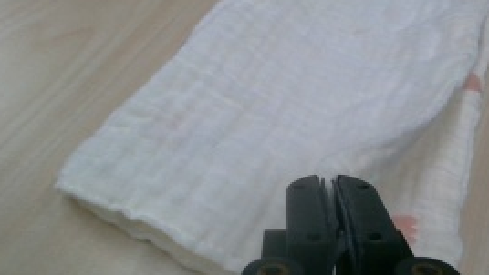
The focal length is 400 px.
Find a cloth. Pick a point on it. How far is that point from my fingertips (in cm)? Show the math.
Where the fingertips would meet: at (324, 210), depth ≈ 11.4 cm
Cloth: at (320, 79), depth ≈ 18.4 cm
Forward = object depth - fingertip depth = 18.4 - 11.4 = 7.0 cm
Right of the fingertips ≈ 0.4 cm
Down from the fingertips ≈ -5.6 cm
Total distance = √(forward² + right² + down²) = √(7.0² + 0.4² + (-5.6)²) = 9.0 cm
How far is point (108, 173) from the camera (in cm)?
14.6
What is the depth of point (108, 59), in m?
0.181
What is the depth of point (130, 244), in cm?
14.1
